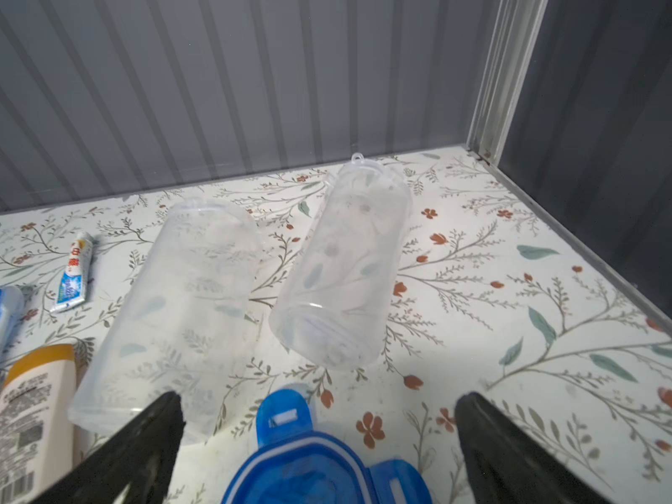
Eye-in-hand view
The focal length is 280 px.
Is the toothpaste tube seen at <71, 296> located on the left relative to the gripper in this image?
yes

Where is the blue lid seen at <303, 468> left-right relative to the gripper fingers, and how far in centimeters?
1.1 cm to the left

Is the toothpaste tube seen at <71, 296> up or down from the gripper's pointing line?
down

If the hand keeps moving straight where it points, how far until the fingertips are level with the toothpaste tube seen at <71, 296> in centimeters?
around 14.9 cm

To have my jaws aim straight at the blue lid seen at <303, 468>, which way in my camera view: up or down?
down

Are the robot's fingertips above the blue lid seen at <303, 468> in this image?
yes

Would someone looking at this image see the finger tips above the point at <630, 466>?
yes

